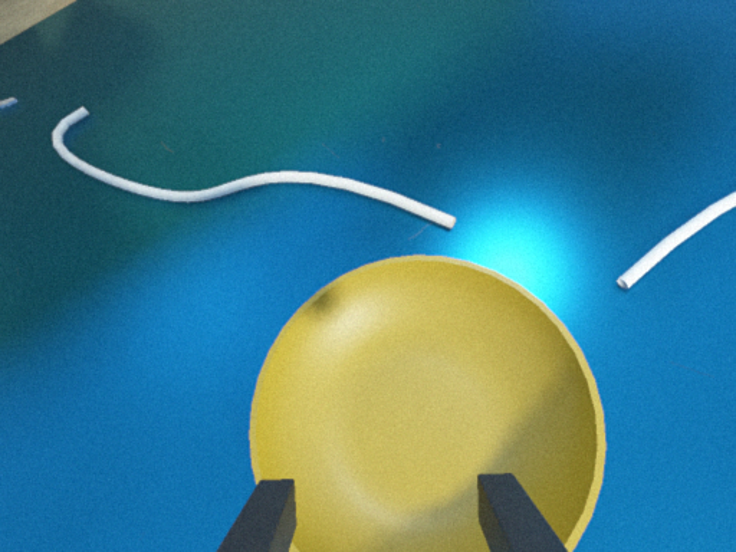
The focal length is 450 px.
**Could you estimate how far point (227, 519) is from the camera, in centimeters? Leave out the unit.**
22.4

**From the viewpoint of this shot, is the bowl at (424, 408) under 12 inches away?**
yes

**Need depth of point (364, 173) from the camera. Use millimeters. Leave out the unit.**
305

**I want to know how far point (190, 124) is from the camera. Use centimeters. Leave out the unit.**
35.7

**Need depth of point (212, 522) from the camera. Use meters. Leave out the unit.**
0.224

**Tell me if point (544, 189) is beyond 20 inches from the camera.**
no

